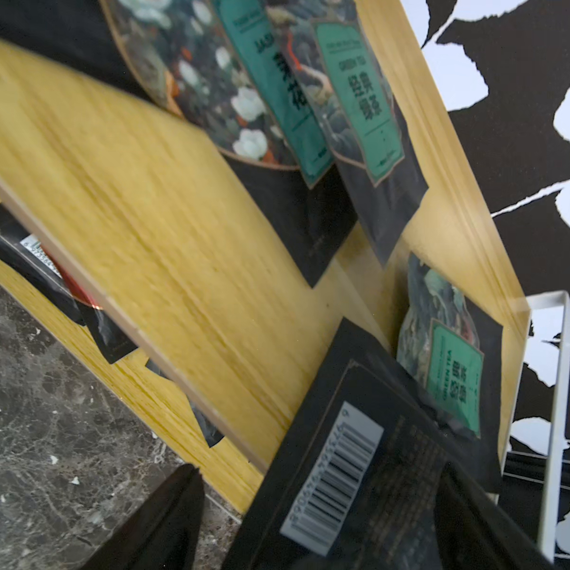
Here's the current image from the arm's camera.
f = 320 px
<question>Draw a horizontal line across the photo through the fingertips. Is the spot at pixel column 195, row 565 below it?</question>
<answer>Yes.</answer>
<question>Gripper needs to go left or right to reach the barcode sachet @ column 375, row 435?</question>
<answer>Looks like right.</answer>
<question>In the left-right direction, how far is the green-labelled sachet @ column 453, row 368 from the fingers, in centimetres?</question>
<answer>Just about 5.8 cm right.</answer>
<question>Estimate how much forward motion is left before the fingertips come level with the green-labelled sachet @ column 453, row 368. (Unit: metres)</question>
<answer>0.046 m or so.</answer>
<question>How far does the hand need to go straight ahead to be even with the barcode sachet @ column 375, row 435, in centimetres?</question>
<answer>Looks like 0.5 cm.</answer>
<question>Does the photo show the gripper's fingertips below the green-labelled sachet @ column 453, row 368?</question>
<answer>Yes.</answer>
